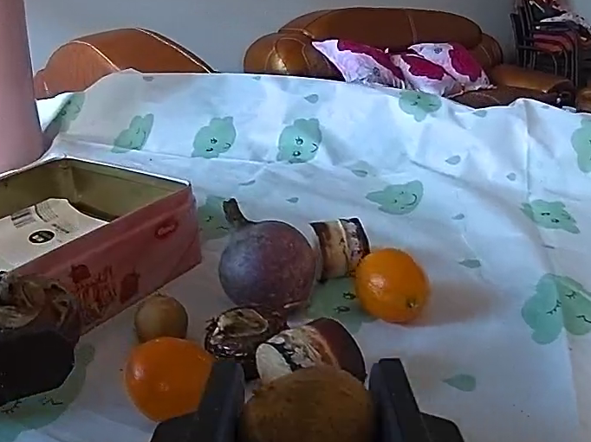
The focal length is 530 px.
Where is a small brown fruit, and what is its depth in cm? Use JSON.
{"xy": [159, 317], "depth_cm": 23.3}
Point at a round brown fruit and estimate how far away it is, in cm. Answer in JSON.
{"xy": [309, 425], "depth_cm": 9.6}
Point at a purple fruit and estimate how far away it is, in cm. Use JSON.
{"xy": [268, 265], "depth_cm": 24.8}
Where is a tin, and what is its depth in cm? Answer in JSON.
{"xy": [123, 253], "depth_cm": 26.5}
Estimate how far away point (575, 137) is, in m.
0.441
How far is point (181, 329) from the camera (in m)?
0.238
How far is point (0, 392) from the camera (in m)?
0.113
